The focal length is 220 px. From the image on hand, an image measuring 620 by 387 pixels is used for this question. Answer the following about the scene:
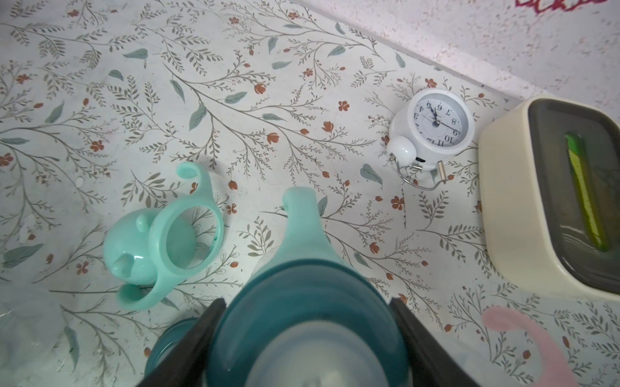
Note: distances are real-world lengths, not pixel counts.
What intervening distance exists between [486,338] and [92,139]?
0.487 meters

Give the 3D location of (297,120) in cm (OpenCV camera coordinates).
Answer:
(-1.3, -8.7, 29.1)

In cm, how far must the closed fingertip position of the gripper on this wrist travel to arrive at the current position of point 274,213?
16.0

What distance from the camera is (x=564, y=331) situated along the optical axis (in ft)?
0.776

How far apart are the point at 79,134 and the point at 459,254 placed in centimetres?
46.6

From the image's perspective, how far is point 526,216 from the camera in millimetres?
212

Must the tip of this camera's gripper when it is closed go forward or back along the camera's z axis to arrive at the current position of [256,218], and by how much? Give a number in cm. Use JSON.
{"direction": "forward", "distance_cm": 15.1}

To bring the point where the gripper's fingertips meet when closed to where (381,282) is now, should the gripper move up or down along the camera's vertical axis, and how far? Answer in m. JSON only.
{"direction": "down", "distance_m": 0.043}

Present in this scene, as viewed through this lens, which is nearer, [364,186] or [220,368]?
[220,368]

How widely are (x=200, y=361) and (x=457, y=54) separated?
484 millimetres

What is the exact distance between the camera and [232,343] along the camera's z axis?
0.206ft

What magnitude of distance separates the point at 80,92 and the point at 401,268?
1.447 feet

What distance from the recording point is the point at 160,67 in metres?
0.298

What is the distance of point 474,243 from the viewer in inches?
10.17

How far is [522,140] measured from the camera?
0.232 m

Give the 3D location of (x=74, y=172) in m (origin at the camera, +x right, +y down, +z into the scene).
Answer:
(-0.262, -0.018, 0.243)

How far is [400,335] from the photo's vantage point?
0.249ft

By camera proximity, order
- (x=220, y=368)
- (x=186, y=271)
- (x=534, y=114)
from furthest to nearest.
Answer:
1. (x=534, y=114)
2. (x=186, y=271)
3. (x=220, y=368)

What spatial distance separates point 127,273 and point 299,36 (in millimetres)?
357

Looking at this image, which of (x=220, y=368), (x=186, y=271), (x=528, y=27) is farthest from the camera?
(x=528, y=27)

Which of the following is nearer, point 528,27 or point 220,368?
point 220,368

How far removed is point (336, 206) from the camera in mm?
258

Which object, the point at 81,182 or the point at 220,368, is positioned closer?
the point at 220,368

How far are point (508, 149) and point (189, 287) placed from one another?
0.374 m

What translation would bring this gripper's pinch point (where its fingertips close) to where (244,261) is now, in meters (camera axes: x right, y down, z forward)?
(-0.068, 0.020, 0.136)

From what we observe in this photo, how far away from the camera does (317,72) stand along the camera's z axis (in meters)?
0.320

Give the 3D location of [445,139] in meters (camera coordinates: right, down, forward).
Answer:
(0.165, -0.056, 0.259)
